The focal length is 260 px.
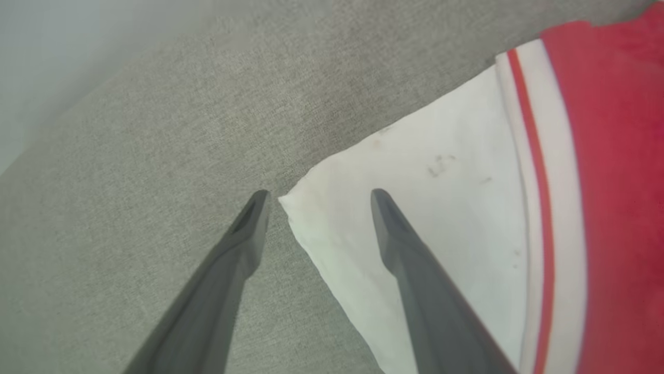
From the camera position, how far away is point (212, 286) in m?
0.065

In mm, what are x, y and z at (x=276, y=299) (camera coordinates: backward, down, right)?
(-133, 64, -28)

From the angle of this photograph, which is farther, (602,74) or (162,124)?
(162,124)

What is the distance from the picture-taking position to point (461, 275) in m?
0.118

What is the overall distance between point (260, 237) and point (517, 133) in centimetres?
12.3

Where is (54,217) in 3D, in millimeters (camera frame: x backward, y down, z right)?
(-168, 26, -193)

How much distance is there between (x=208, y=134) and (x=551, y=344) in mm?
205

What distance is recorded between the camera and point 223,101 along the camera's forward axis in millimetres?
148

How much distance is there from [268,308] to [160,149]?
0.114 m

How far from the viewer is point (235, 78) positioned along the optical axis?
148mm

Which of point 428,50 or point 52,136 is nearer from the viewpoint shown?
point 428,50

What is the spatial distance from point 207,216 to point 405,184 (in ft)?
0.359

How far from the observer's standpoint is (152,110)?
0.158 metres

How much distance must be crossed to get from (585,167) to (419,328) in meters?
0.114

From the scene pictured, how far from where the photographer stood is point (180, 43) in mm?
160

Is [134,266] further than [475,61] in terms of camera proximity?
Yes

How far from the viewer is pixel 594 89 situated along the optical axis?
4.25 inches

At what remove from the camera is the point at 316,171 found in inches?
5.17

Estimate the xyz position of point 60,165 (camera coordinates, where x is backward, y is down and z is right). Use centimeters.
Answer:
(-17.1, -1.0, -19.1)

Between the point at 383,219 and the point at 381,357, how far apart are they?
0.083 m

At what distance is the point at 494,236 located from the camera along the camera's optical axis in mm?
116
